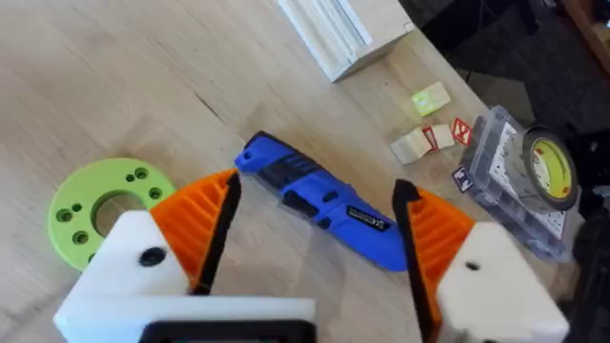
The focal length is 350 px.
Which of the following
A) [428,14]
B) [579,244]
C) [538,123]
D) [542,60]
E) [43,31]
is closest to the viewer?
[43,31]

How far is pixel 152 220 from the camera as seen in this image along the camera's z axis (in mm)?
168

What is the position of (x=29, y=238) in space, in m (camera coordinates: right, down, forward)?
(-0.199, 0.052, 0.248)

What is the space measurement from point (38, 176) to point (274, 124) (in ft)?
0.653

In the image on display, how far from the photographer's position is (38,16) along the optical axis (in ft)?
0.937

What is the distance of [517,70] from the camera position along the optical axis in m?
2.261

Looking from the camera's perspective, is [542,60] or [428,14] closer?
[428,14]

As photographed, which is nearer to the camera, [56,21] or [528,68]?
[56,21]

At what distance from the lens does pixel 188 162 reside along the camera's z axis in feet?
1.016

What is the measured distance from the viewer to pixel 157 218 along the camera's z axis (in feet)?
0.561

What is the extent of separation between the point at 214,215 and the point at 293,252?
6.68 inches

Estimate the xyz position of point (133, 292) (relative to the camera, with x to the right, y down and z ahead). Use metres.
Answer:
(-0.068, 0.049, 0.135)

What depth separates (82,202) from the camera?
0.250m

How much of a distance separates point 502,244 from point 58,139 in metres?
0.308

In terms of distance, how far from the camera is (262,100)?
35.8 centimetres

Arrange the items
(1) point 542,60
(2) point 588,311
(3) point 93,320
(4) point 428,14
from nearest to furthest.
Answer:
(3) point 93,320 → (2) point 588,311 → (4) point 428,14 → (1) point 542,60

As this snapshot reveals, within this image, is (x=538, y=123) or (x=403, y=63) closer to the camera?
(x=403, y=63)

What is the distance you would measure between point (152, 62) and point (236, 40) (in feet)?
0.292

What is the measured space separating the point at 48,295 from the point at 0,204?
0.073 m

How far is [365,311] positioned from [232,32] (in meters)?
0.316

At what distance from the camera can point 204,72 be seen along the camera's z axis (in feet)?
1.108

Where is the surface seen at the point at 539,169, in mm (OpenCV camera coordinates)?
(304, 4, 459)

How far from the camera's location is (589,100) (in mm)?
2580
